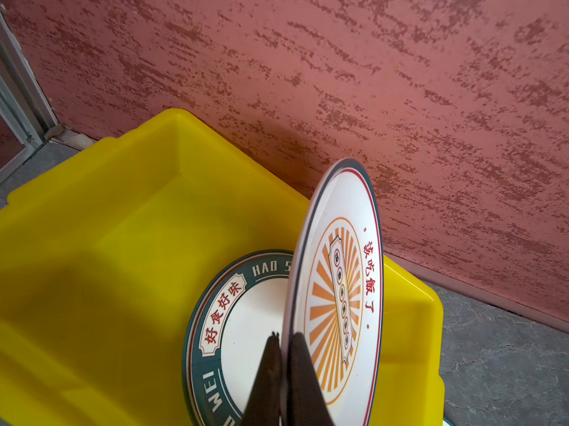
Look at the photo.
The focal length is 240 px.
**Question:** Length of the straight line joining pixel [171, 265] and pixel [438, 338] in millimetres? Number only.
**Answer:** 292

**Question:** From where the camera stands, is pixel [438, 338] or pixel [73, 77] closer?
**Answer:** pixel [438, 338]

**Question:** Pixel [25, 34] — depth in millimetres? Number only.
**Answer:** 247

**Question:** How far away from the viewer does pixel [155, 301] sit in millimetres? Number only.
**Answer:** 256

